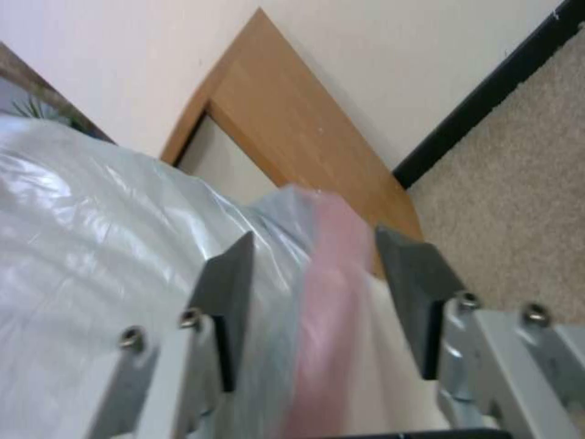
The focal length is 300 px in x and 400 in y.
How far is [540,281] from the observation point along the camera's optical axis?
407 millimetres

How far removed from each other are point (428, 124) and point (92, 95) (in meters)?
0.750

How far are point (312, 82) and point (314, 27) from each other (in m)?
0.093

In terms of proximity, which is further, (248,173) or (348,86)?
(348,86)

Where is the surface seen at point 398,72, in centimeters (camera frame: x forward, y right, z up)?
(60.3, 21.3, 22.7)

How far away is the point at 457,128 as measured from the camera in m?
0.644

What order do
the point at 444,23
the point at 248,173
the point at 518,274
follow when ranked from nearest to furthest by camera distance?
the point at 248,173 < the point at 518,274 < the point at 444,23

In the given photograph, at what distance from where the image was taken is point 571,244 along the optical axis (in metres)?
0.400

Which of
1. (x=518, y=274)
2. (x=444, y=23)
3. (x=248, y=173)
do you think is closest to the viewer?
(x=248, y=173)

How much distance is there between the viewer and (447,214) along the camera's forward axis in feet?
1.937

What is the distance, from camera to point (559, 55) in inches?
21.83

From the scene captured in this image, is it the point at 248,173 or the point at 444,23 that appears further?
the point at 444,23

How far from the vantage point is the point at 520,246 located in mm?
451

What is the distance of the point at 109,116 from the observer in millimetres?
680

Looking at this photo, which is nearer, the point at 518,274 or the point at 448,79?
the point at 518,274

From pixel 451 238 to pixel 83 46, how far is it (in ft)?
2.612

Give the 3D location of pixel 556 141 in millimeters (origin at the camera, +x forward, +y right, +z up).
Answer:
(485, 433, 98)

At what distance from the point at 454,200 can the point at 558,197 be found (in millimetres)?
169

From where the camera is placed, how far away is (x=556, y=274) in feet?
1.301

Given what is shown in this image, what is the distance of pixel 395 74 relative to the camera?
605mm

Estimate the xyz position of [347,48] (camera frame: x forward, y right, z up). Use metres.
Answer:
(0.586, 0.107, 0.256)

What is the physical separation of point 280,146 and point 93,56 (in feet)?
1.753

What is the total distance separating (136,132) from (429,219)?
2.217ft
